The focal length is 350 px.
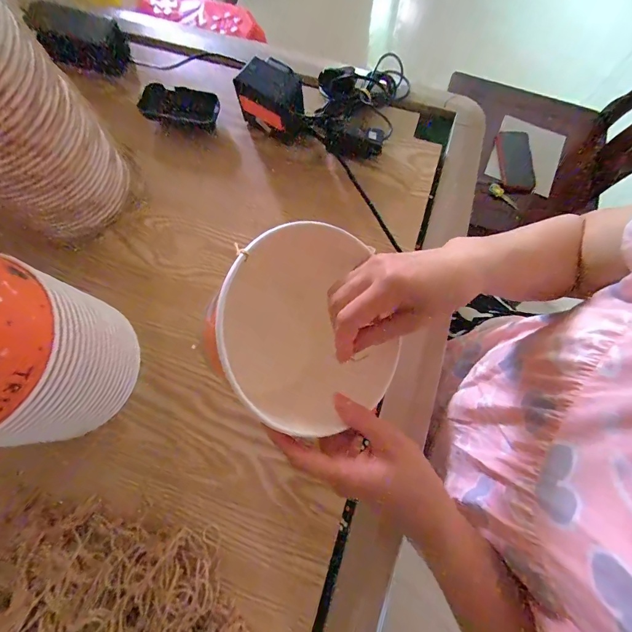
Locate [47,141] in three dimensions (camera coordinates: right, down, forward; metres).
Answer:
(-0.296, -0.192, 0.381)

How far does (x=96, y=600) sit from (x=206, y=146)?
54.1cm

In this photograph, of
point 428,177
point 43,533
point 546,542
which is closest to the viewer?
point 546,542

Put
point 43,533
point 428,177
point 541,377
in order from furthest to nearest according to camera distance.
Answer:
1. point 428,177
2. point 43,533
3. point 541,377

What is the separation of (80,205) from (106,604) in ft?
1.395

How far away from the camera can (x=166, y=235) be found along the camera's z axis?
1.521 ft

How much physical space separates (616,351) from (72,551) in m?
0.512

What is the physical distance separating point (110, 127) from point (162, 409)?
39.9 cm

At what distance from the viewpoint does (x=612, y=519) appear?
8.55 inches

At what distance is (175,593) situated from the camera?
328 millimetres

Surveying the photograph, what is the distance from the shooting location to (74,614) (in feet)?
1.018

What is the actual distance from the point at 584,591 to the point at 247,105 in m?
0.582

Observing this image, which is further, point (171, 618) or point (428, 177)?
point (428, 177)

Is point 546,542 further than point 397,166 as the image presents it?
No

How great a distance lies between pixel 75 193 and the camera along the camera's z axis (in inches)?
16.43

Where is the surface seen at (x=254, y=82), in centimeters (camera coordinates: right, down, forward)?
(-7.8, -29.9, 44.2)

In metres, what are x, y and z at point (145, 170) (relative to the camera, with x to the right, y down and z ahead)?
(-0.238, -0.203, 0.482)

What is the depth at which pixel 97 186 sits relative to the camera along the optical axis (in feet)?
1.418

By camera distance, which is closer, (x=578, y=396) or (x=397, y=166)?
(x=578, y=396)

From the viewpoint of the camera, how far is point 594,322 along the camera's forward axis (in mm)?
288

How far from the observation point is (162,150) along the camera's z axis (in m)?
0.494

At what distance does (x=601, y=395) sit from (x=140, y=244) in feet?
1.669

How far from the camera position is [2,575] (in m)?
0.328
